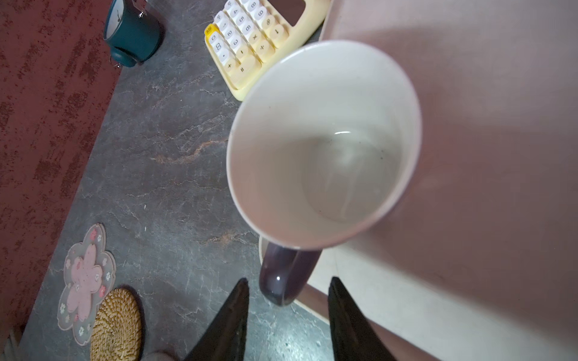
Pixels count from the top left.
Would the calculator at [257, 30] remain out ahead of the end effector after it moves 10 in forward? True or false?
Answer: False.
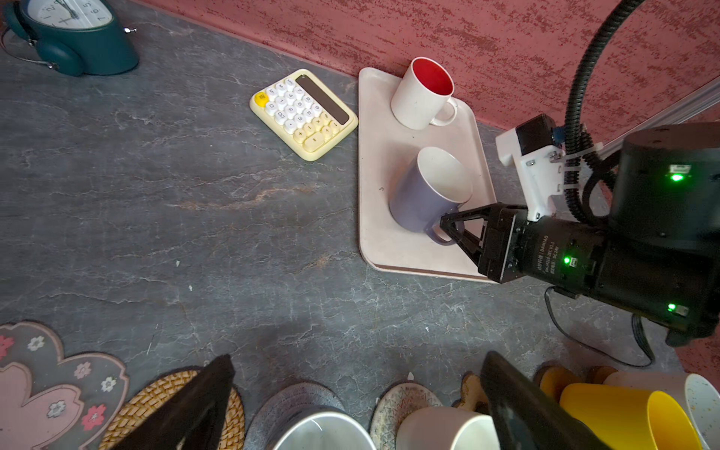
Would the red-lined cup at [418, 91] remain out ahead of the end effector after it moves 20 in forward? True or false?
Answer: False.
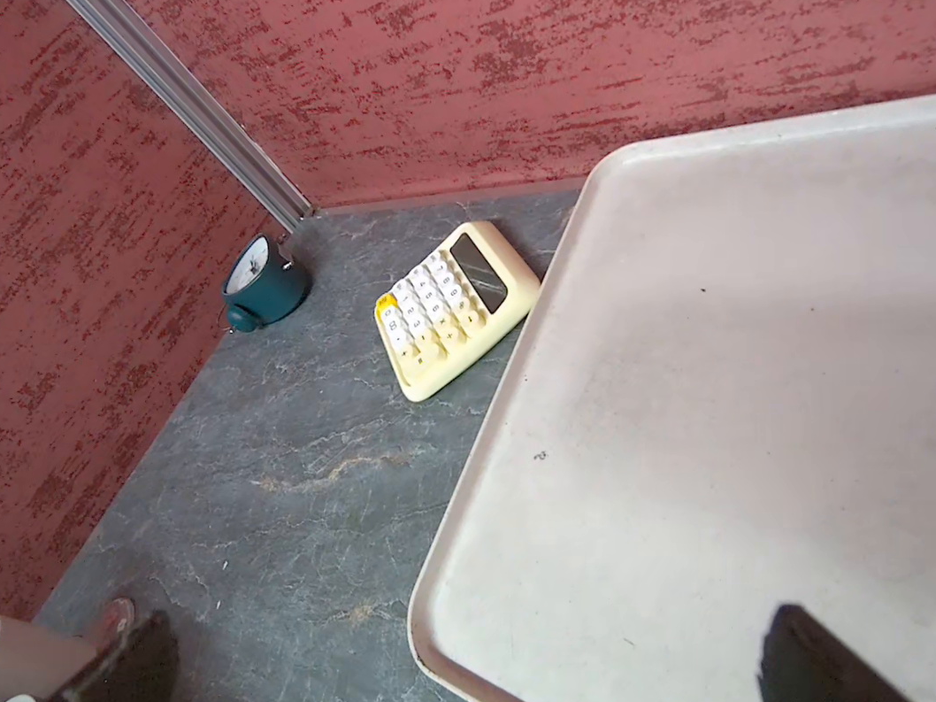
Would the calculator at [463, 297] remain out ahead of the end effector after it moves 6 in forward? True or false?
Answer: True.
